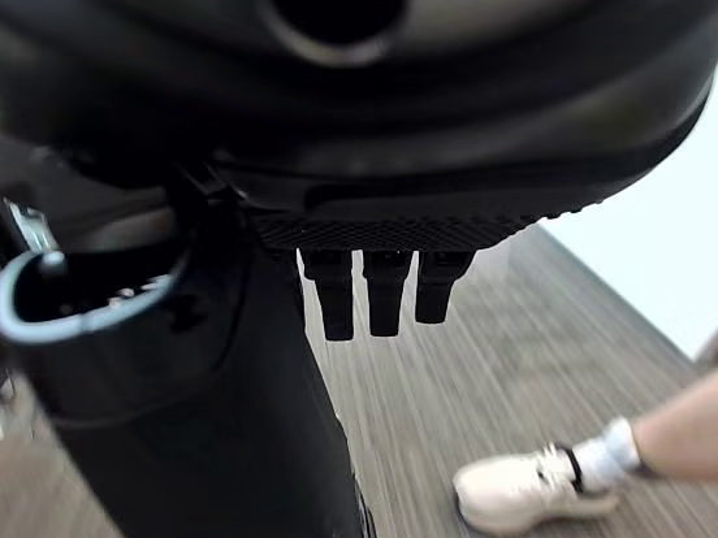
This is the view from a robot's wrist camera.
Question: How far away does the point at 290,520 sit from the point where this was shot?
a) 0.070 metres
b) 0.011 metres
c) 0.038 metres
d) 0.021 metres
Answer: a

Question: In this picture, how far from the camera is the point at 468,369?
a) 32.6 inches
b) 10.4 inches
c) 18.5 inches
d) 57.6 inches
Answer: a

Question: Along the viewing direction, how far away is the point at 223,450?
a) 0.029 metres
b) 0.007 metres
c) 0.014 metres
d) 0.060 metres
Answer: d

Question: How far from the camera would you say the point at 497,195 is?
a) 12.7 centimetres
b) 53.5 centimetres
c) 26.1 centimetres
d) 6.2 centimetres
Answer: d

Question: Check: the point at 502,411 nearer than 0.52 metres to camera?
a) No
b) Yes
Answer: a

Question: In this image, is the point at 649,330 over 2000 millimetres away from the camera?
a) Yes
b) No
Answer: b

